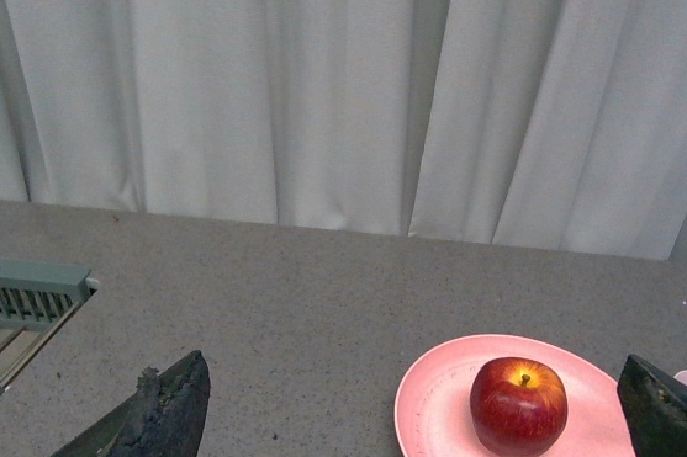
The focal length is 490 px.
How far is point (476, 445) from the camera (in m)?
0.423
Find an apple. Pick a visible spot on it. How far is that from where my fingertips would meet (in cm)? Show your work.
Where the fingertips would meet: pixel (414, 369), depth ≈ 10.2 cm
Apple: pixel (517, 396), depth ≈ 38.2 cm
Ahead = object depth − fingertip depth = 38.2 − 10.2 = 28.0 cm
Right of the fingertips ≈ 10.9 cm
Down from the fingertips ≈ 7.2 cm
Straight-line distance = √(ahead² + right² + down²) = √(28.0² + 10.9² + 7.2²) = 30.9 cm
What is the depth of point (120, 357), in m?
0.503
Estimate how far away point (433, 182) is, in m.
0.688
